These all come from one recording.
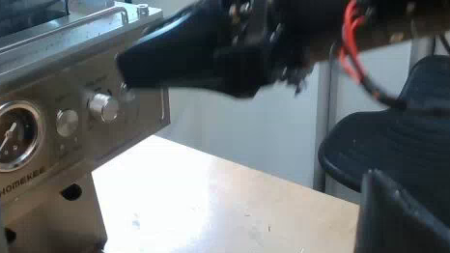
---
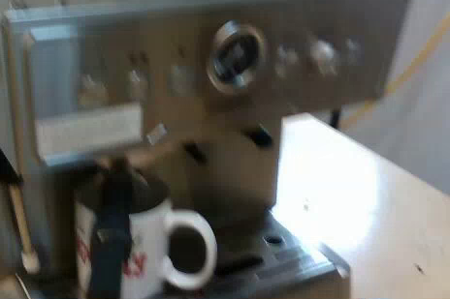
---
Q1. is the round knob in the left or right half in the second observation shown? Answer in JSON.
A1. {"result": "right"}

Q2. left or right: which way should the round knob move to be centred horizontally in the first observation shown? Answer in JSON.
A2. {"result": "right"}

